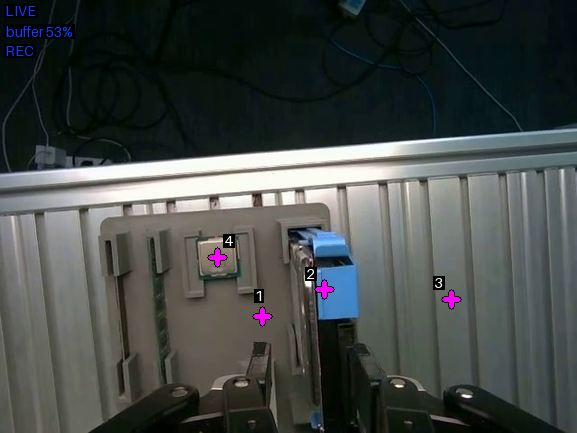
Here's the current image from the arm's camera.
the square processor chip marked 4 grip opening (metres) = 0.033
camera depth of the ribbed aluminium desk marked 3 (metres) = 0.346
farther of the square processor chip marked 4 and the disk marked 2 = square processor chip
